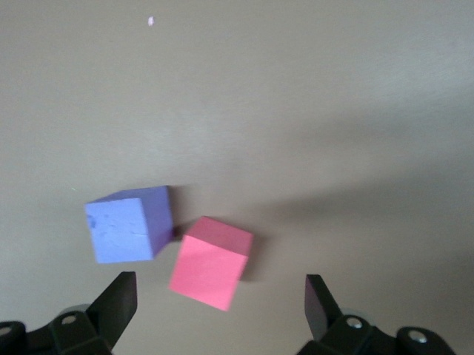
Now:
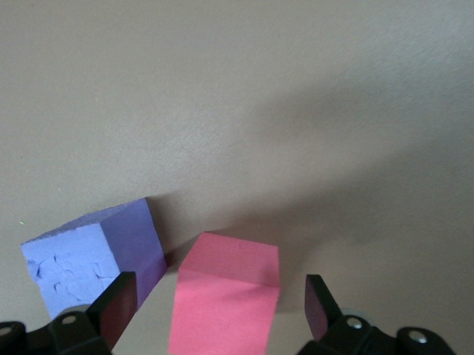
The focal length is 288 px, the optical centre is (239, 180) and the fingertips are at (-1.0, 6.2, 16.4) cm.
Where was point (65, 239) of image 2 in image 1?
[115, 205]
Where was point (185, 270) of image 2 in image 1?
[188, 236]
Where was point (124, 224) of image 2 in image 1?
[153, 201]
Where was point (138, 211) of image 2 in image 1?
[161, 194]
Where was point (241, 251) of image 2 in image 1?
[227, 232]
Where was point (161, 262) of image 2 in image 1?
[170, 231]
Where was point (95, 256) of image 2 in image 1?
[132, 219]
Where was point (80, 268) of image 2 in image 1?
[121, 225]
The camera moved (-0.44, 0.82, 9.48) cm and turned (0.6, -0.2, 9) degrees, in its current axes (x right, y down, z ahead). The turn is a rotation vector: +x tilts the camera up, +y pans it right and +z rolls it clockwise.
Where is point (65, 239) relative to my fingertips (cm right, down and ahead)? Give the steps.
Same point in image 1: (115, 205)
Lens distortion: small
Without the rotation = (115, 205) rotated by (-0.6, 0.2, -9) degrees = (122, 227)
Shift in x = 122 - 65 = 57 px
Pixels from centre = 122 - 239 = -117 px
Depth = (focal length * move right - pixels from centre * move ahead) / shift = (288 * (-0.44) - (-117) * 9.48) / 57 = (-126.72 - (-1109.16)) / 57 = 982.44 / 57 = 17.2 cm
Right of the camera = (x - centre x) * depth / focal length = (65 - 239) * 17.2 / 288 = -10.4 cm
Down from the camera = (y - centre y) * depth / focal length = (239 - 180) * 17.2 / 288 = 3.5 cm
From the fingertips = (right, down, depth) - fingertips = (-10.4, 3.5, 17.2) - (-1.0, 6.2, 16.4) = (-9.4, -2.7, 0.8) cm
Between the fingers? no
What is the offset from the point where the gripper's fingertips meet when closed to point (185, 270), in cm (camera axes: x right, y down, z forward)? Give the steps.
Same point in image 1: (188, 236)
Lens distortion: small
Without the rotation = (188, 236) rotated by (-0.6, 0.2, -9) degrees = (199, 246)
Shift in y = 246 - 270 = -24 px
Pixels from centre = 246 - 180 = 66 px
Depth = (focal length * move down - pixels from centre * move ahead) / shift = (288 * 0.82 - 66 * 9.48) / (-24) = (236.16 - 625.68) / (-24) = -389.52 / (-24) = 16.2 cm
Right of the camera = (x - centre x) * depth / focal length = (185 - 239) * 16.2 / 288 = -3.0 cm
Down from the camera = (y - centre y) * depth / focal length = (270 - 180) * 16.2 / 288 = 5.1 cm
From the fingertips = (right, down, depth) - fingertips = (-3.0, 5.1, 16.2) - (-1.0, 6.2, 16.4) = (-2.0, -1.1, -0.2) cm
Between the fingers? maybe
